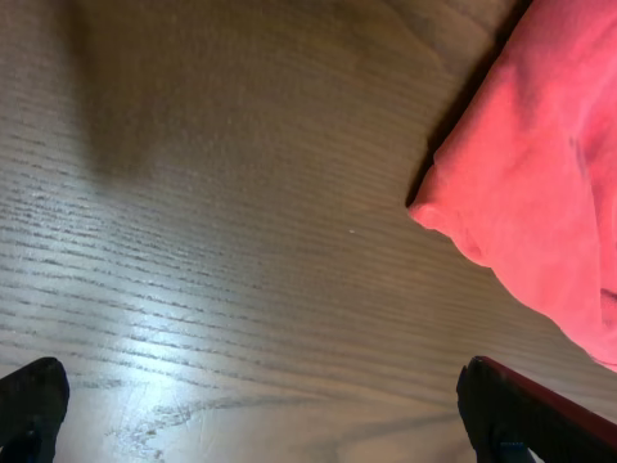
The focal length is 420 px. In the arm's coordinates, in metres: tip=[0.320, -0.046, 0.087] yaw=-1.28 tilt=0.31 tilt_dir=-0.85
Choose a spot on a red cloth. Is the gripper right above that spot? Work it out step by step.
Red cloth: at (546, 194)
Spot straight below the gripper: (201, 236)
Offset right in the picture ≈ 0.168 m
Offset up in the picture ≈ 0.016 m
Picture right, in the arm's axes = (cos(yaw), sin(yaw)) = (cos(-1.28), sin(-1.28)) = (0.287, -0.958)
Picture up, in the arm's axes = (-sin(yaw), cos(yaw)) = (0.958, 0.287)
Move = offset right × picture right + offset up × picture up = 0.168 × (0.287, -0.958) + 0.016 × (0.958, 0.287) = (0.064, -0.156) m
Goal = tip + move = (0.320, -0.046) + (0.064, -0.156) = (0.384, -0.202) m
Distance to move = √(0.064² + (-0.156)²) = 0.169 m
Lined up (within 0.02 m)? 0.169 ≥ 0.02, so no
